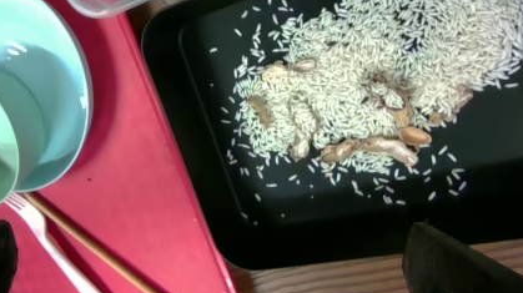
<question>How far does the red tray at (122, 193) sit from the gripper fingertips? In mm, please. Leave out the unit.</question>
<answer>260</answer>
